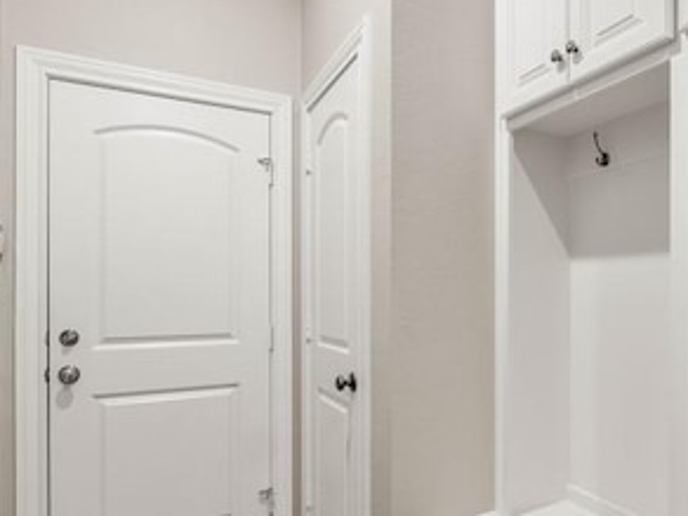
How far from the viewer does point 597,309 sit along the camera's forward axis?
159 centimetres

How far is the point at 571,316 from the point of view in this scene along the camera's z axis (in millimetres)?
1687

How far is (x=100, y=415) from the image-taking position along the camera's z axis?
2270 millimetres

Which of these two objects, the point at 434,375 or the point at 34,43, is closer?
the point at 434,375

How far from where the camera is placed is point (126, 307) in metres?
2.33

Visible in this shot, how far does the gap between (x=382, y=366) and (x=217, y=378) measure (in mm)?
1034

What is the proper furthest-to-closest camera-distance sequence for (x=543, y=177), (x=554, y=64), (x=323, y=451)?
(x=323, y=451) > (x=543, y=177) > (x=554, y=64)

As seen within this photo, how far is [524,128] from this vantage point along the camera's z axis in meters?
1.67

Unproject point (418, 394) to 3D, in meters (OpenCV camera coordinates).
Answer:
(0.24, 0.42, 1.58)

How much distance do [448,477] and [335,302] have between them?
30.0 inches

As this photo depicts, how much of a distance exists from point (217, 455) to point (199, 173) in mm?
1208

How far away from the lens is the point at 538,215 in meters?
1.69

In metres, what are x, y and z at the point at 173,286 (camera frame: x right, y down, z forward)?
(-0.66, 0.14, 2.38)

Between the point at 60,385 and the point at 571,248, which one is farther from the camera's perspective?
the point at 60,385

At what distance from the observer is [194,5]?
253 centimetres

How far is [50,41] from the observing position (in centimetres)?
236

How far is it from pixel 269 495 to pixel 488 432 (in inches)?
48.1

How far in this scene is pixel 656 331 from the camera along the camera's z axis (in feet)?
4.54

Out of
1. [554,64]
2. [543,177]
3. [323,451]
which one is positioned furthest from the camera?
[323,451]

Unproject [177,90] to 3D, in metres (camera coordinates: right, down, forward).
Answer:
(-0.64, -0.67, 2.45)

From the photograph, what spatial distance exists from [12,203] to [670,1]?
7.37 feet

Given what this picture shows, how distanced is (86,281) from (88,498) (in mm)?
841

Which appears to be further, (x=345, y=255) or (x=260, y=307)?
(x=260, y=307)
